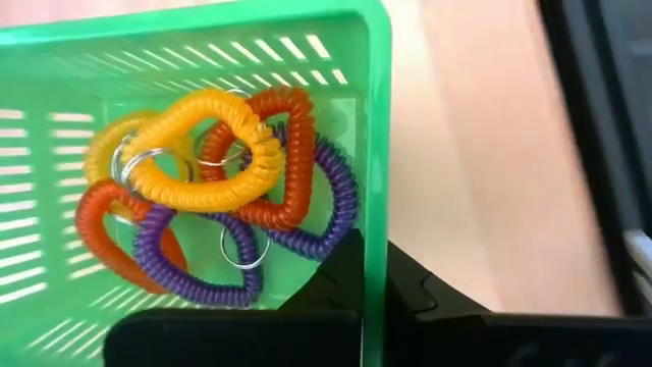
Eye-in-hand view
From the lens, pixel (590, 20) is about 147 mm away.
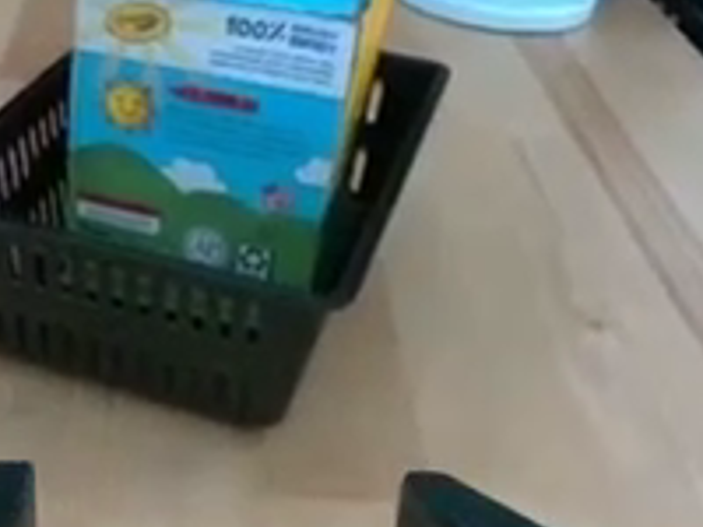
From the lens, pixel (627, 240) is about 433 mm away.
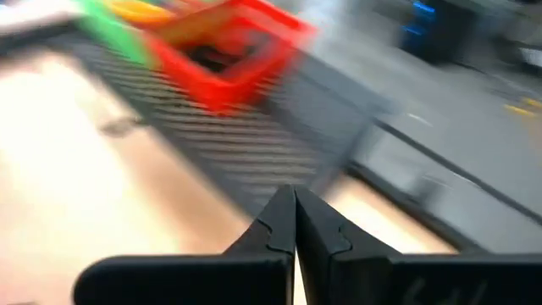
From the lens, pixel (533, 101) is about 2459 mm away.
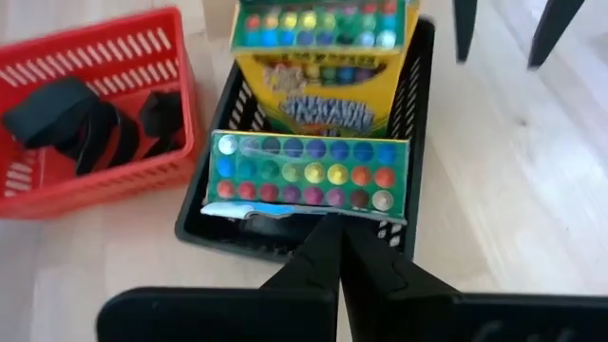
From the lens, pixel (508, 265) is about 183 mm away.
